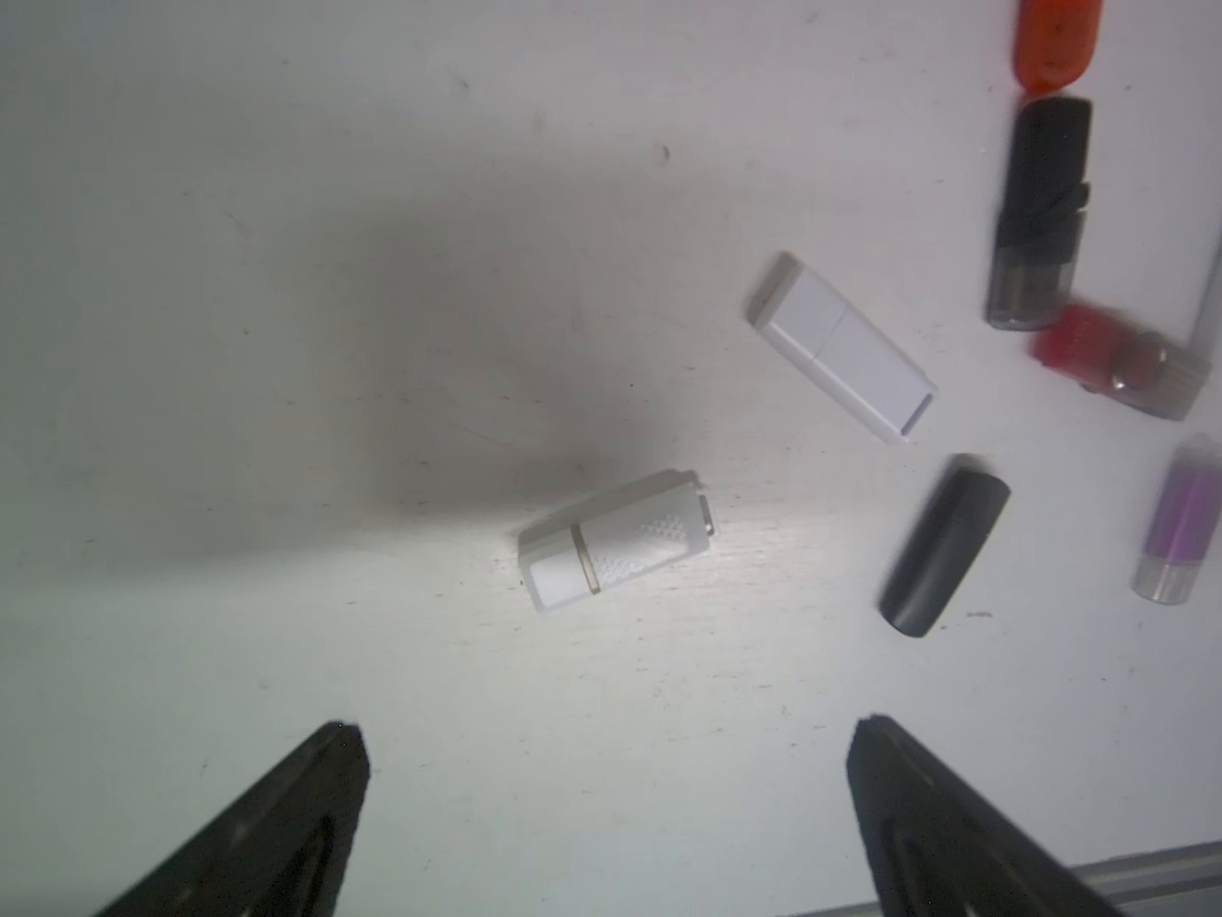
Which is closest to the camera between the translucent orange drive @ (1039, 71) and the purple metallic drive @ (1197, 485)? I'd say the translucent orange drive.
Can you estimate how long the black slider drive @ (952, 529) is in inches? No need to be exact. It measures roughly 2 in.
Estimate the camera's range to the black slider drive @ (952, 529). Measure in inches. No need to be exact. I'd estimate 6 in.
